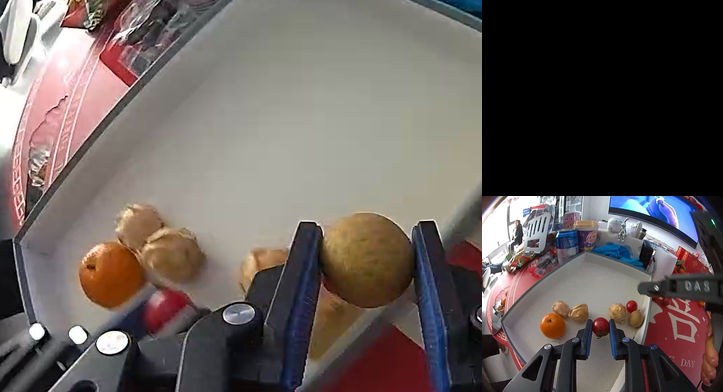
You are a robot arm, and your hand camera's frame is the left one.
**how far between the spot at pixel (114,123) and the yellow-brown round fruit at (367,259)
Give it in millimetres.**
217

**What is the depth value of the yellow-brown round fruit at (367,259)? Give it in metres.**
0.102

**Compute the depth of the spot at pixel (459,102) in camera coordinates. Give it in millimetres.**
175

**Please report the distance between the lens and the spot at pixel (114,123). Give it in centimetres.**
27.3

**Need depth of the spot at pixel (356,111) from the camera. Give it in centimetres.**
20.5

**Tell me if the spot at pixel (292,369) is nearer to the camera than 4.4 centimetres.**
no

